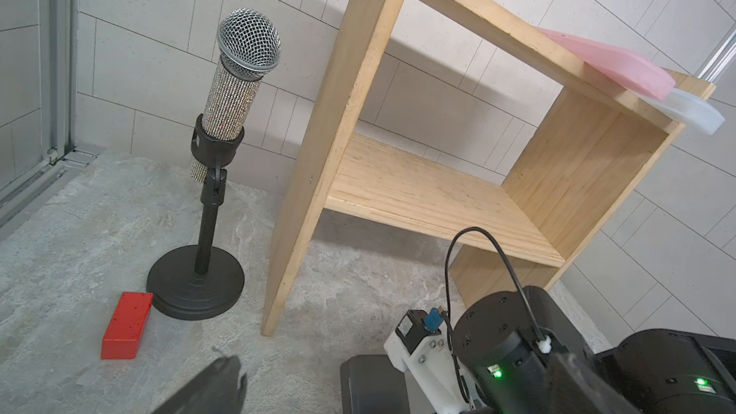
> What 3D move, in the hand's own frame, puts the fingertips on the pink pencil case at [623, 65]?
right: 20 centimeters, up: 4 centimeters, forward: 24 centimeters
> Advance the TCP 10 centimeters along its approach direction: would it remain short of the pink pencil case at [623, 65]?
yes
